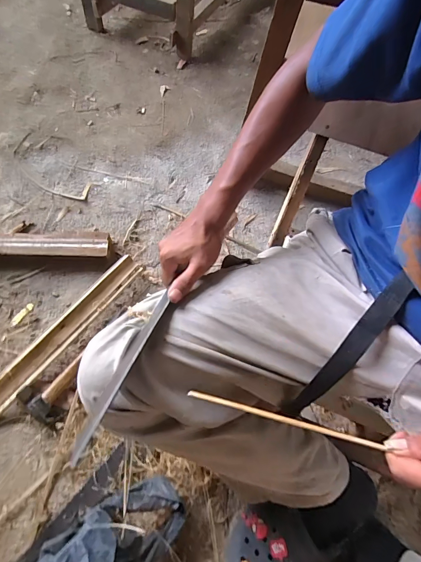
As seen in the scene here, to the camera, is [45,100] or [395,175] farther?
[45,100]

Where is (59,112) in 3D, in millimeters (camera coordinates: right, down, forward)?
(-492, -557, 917)

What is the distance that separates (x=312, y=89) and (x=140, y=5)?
105.7 cm

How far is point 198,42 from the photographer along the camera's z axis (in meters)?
1.094

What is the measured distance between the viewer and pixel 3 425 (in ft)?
2.000

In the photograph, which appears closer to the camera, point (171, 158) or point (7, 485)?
point (7, 485)

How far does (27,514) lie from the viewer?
572 millimetres

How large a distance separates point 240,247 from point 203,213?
0.393m

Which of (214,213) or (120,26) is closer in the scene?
(214,213)

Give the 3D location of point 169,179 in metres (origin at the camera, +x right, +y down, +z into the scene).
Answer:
(-0.121, -0.305, 0.872)

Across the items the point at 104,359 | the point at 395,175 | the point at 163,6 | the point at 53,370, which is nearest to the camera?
the point at 395,175

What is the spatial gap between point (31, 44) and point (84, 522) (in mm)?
1378

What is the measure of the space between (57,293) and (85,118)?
0.576 meters

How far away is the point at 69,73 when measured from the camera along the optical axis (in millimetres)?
984

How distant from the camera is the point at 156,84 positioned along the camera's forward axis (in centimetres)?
99.1

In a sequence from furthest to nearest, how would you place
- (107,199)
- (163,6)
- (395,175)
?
1. (163,6)
2. (107,199)
3. (395,175)

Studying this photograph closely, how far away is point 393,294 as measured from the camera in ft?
1.199

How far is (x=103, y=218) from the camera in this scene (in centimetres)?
80.9

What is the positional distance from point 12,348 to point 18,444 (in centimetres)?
17.5

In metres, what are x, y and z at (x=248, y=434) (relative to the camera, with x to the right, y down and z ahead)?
(0.046, 0.183, 0.463)

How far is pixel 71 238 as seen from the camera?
727 mm

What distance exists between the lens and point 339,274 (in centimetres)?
42.0

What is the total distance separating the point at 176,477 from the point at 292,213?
48.9 cm
